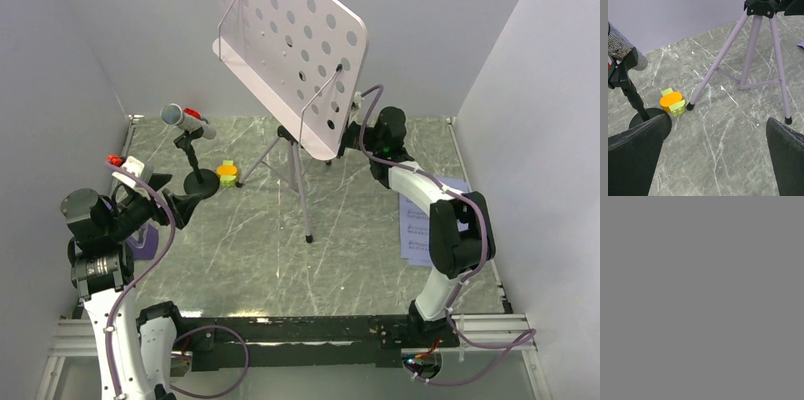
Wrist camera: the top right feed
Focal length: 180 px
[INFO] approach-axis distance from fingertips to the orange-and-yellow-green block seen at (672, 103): 0.216 m
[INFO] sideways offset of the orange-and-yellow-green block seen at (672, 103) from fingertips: 0.133 m left
